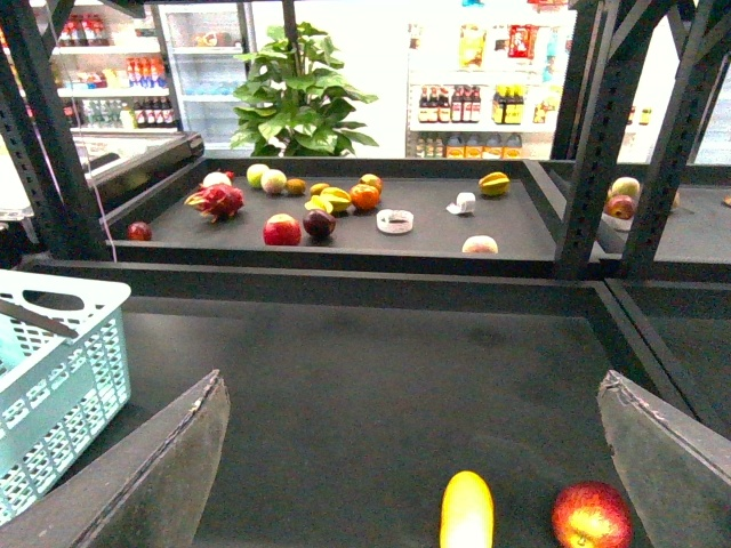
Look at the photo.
Question: Before approaching the mango at pixel (467, 512), how far must I move horizontally and vertically to be lined up? I need it in centimetres. Just the number. Count right and down as positive.
Answer: (+9.8, +38.3)

Question: Would the hand remain short of the mango at pixel (467, 512) following a 30 cm forward move along its axis? (yes/no)
Answer: No

